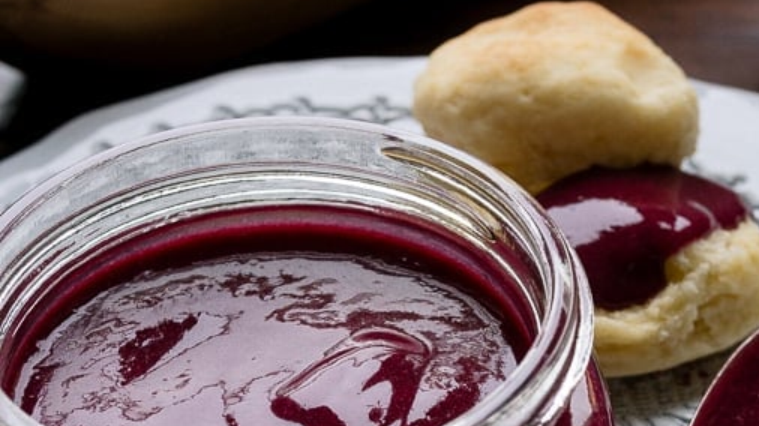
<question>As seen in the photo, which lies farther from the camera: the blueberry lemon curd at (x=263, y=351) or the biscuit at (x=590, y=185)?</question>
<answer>The biscuit.</answer>
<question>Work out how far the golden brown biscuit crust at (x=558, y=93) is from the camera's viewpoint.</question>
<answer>15.2 inches.</answer>
